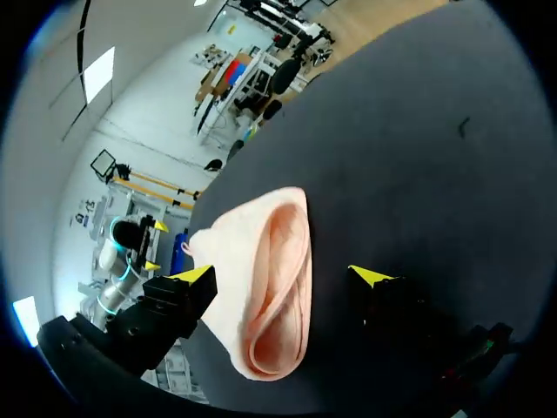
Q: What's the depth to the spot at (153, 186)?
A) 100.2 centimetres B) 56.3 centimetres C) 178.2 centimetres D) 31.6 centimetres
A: C
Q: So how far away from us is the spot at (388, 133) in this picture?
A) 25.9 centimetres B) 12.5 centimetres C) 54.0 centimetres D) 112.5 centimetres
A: B
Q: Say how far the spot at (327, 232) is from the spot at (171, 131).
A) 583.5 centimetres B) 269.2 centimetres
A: B
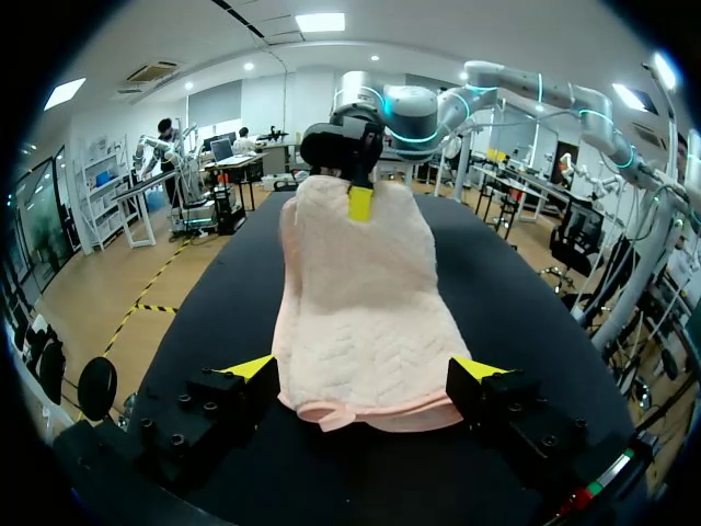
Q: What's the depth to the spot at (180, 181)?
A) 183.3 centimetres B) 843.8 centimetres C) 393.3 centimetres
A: A
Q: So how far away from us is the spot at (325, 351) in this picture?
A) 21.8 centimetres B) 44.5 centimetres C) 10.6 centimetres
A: A
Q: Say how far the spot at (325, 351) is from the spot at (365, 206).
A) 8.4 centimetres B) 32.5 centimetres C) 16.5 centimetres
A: C
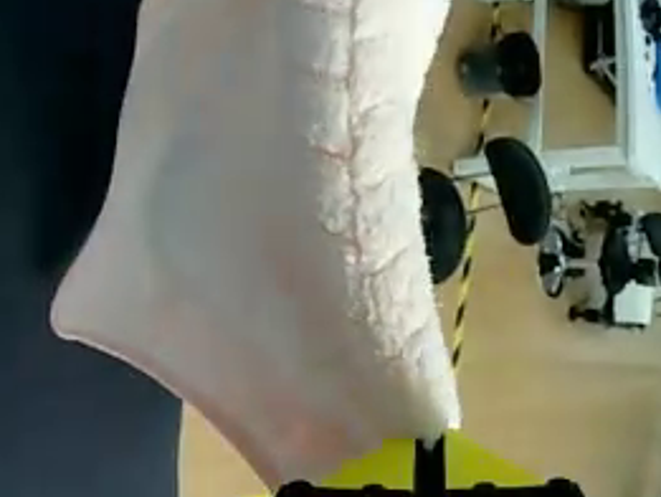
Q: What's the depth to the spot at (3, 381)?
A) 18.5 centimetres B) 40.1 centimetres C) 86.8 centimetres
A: B
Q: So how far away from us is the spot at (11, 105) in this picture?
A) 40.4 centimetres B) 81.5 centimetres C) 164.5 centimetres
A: A
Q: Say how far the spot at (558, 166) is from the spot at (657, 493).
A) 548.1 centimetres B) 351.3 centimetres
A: B
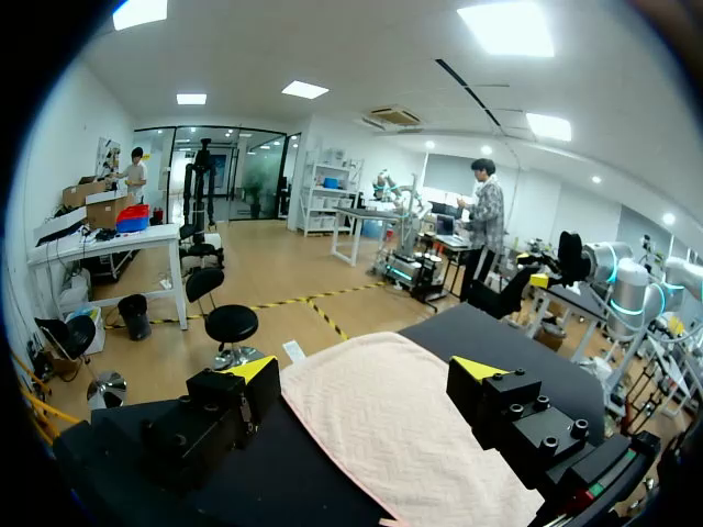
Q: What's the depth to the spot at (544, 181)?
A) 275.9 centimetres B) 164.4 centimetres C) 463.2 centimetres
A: A
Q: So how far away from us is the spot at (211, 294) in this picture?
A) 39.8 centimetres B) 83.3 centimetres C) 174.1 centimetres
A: C
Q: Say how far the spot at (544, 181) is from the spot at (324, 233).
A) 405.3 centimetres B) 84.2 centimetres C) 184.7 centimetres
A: A
